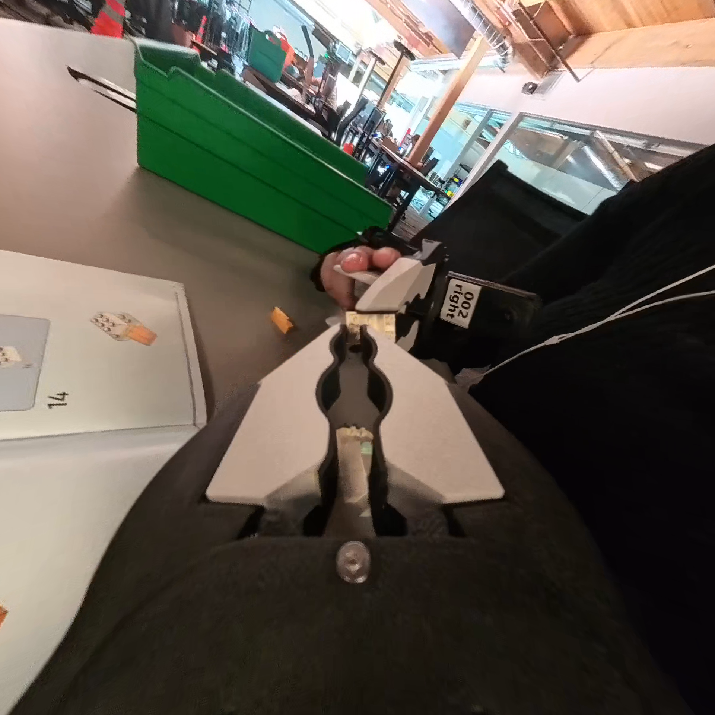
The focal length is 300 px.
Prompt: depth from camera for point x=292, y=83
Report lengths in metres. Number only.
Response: 3.51

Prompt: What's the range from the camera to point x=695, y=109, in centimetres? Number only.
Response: 307

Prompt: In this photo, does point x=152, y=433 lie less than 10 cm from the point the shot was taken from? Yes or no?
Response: no

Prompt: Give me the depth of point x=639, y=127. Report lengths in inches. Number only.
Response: 137

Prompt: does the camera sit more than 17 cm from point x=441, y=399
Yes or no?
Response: no

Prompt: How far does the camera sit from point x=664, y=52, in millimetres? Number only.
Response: 3450

